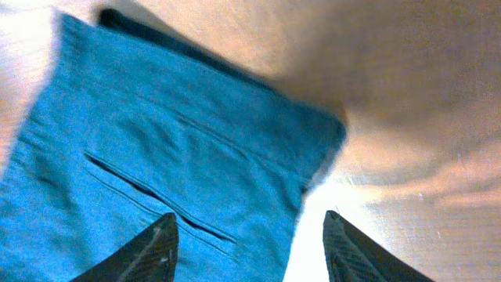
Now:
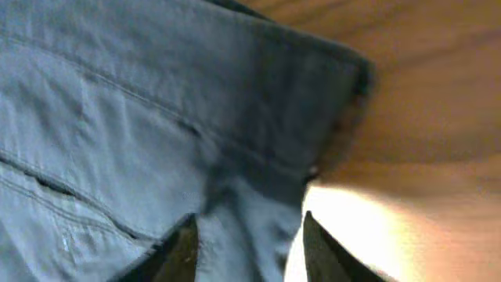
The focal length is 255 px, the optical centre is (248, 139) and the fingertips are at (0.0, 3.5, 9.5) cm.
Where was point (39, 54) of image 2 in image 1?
[152, 107]
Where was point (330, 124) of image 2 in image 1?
[321, 153]
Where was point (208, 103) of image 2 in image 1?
[254, 140]
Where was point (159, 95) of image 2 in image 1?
[225, 134]
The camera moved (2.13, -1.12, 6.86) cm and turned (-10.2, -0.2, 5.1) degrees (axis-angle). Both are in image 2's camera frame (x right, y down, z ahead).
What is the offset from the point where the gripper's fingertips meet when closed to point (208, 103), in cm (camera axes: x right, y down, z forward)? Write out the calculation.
Match in image 1: (254, 140)
Lens distortion: small
With the camera's turn undone = (254, 140) rotated by (10.2, 0.2, -5.1) degrees = (253, 94)
Disparity in x = 253 - 208 = 45 px
Pixels from centre = 253 - 248 = 5 px
Depth = (focal length * move right - pixels from centre * move ahead) / disparity = (255 * 2.13 - 5 * 6.86) / 45 = (543.15 - 34.3) / 45 = 508.85 / 45 = 11.3 cm
Right of the camera = (x - centre x) * depth / focal length = (208 - 248) * 11.3 / 255 = -1.8 cm
Down from the camera = (y - centre y) * depth / focal length = (103 - 139) * 11.3 / 255 = -1.6 cm
Offset = (right, down, depth) - fingertips = (-1.8, -1.6, 11.3) - (0.0, 3.5, 9.5) = (-1.8, -5.1, 1.8) cm
Between the fingers? no
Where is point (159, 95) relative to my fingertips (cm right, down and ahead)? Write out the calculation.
Match in image 1: (225, 134)
Lens distortion: small
With the camera's turn undone = (225, 134) rotated by (10.2, 0.2, -5.1) degrees = (223, 90)
Disparity in x = 223 - 159 = 64 px
Pixels from centre = 223 - 248 = -25 px
Depth = (focal length * move right - pixels from centre * move ahead) / disparity = (255 * 2.13 - (-25) * 6.86) / 64 = (543.15 - (-171.5)) / 64 = 714.65 / 64 = 11.2 cm
Right of the camera = (x - centre x) * depth / focal length = (159 - 248) * 11.2 / 255 = -3.9 cm
Down from the camera = (y - centre y) * depth / focal length = (95 - 139) * 11.2 / 255 = -1.9 cm
Offset = (right, down, depth) - fingertips = (-3.9, -1.9, 11.2) - (0.0, 3.5, 9.5) = (-3.9, -5.4, 1.7) cm
Between the fingers? no
